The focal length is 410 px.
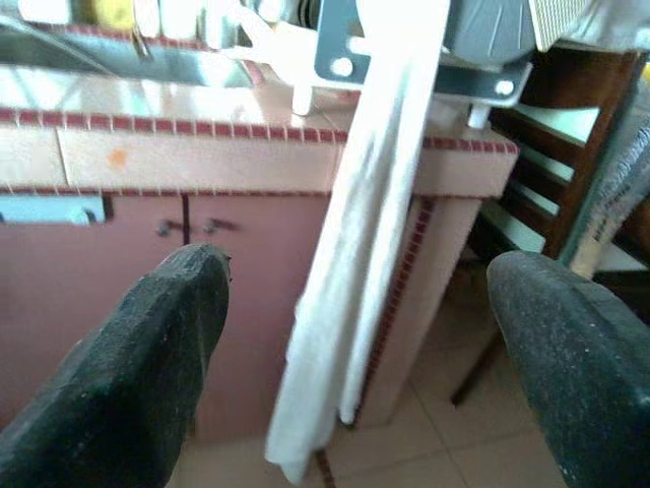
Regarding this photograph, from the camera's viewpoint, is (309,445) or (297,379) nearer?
(297,379)

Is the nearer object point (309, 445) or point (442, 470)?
point (309, 445)

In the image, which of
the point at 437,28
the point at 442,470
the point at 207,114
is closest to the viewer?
the point at 437,28

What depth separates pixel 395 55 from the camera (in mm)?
425

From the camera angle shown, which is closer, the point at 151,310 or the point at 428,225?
the point at 151,310

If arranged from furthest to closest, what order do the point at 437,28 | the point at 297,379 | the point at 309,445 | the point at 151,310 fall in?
the point at 309,445, the point at 297,379, the point at 437,28, the point at 151,310

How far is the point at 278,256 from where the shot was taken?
0.627m

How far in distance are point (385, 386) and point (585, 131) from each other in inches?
24.88

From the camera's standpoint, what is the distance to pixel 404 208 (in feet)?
1.667

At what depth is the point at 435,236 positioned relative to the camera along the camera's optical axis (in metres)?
0.673

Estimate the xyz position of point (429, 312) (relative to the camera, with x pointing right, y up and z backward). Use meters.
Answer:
(0.200, -0.146, -0.794)

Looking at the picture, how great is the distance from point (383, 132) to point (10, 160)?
37.8 cm

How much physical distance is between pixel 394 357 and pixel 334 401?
0.207m

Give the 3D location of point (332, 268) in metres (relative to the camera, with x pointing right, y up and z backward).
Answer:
(0.008, -0.041, -0.540)

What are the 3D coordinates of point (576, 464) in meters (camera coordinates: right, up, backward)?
(0.043, -0.039, -0.070)

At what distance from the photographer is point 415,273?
2.354 feet

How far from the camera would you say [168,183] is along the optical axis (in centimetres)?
45.4

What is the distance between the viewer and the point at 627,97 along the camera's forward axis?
24.31 inches

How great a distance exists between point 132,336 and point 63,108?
444mm

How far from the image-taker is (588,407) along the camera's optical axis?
6.6 cm

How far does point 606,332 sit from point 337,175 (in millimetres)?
454

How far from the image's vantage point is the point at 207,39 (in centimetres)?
84.3

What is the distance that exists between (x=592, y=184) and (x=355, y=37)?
523mm
